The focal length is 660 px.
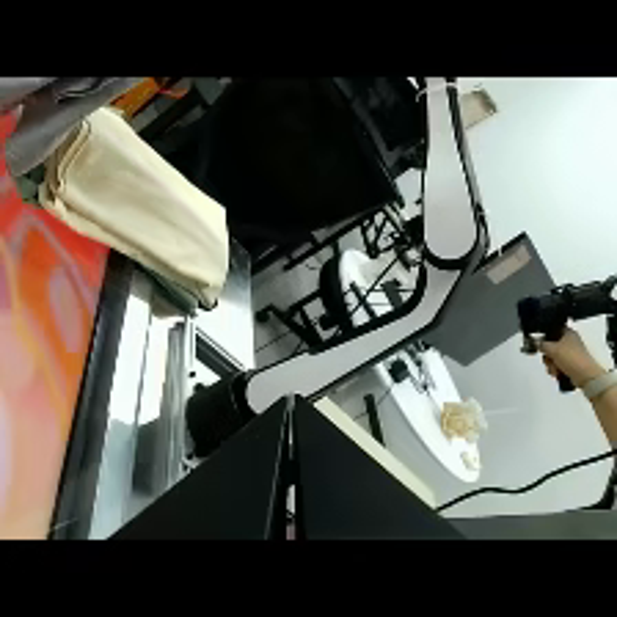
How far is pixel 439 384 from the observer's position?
2065 mm

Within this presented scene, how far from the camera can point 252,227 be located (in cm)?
174.1

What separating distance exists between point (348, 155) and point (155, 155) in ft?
2.530

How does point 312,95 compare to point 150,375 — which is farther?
point 312,95

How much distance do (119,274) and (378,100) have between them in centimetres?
90.4

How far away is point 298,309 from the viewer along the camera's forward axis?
3.185 meters

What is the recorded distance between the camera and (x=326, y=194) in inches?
65.56

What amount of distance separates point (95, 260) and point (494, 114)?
12.819 ft

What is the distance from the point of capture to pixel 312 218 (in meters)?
1.721

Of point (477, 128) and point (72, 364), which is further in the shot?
point (477, 128)

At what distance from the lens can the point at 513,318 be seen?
6.003 feet

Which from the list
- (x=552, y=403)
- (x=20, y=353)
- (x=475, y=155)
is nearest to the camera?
(x=20, y=353)

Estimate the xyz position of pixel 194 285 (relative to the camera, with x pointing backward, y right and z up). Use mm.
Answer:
(-945, -133, 47)

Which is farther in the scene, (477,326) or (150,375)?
(477,326)

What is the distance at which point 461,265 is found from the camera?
0.648 m

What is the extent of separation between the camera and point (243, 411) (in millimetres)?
770

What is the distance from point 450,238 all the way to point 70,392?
421mm

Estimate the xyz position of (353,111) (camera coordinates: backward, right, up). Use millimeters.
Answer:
(-1510, 152, 473)

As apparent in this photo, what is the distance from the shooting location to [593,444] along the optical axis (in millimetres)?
2789

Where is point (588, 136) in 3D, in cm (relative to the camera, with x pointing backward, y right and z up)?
(-366.1, 166.6, 101.0)

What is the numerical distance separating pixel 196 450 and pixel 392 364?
1.012 metres

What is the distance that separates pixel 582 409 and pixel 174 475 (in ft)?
8.519

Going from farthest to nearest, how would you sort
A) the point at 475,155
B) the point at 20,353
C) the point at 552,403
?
the point at 475,155 → the point at 552,403 → the point at 20,353
